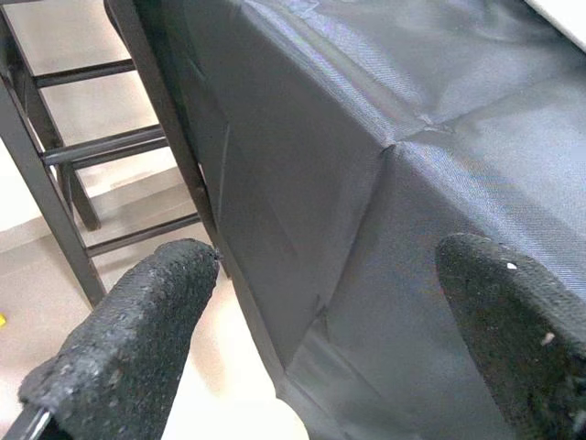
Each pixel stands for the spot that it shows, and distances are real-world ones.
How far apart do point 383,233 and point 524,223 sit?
0.224 ft

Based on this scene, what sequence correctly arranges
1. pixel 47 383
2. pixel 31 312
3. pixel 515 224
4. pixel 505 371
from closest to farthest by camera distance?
pixel 47 383
pixel 505 371
pixel 515 224
pixel 31 312

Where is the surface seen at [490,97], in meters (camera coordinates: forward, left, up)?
(0.176, -0.091, 0.059)

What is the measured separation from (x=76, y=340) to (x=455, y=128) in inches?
6.27

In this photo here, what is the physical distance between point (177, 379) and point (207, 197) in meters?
0.571

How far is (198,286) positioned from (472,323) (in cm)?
6.5

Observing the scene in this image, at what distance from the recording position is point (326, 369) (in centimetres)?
36.4

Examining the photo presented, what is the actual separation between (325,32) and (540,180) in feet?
0.448

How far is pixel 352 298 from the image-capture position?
250mm

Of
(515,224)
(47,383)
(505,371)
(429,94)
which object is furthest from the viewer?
(429,94)

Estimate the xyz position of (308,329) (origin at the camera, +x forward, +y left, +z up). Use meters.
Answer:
(0.364, -0.010, -0.105)

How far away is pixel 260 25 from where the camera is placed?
23.1 centimetres

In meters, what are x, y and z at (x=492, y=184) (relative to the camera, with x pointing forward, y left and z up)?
(0.145, -0.075, 0.014)

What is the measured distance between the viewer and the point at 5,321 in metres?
0.781

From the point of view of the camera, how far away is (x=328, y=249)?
256 mm

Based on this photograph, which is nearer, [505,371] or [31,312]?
[505,371]

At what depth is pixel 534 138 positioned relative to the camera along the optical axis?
160 mm

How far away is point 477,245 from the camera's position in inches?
3.48

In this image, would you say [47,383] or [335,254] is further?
[335,254]

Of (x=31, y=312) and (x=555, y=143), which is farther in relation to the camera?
(x=31, y=312)

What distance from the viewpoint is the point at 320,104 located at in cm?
19.9

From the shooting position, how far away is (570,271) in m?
0.122

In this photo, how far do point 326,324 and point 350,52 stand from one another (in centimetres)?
21.4
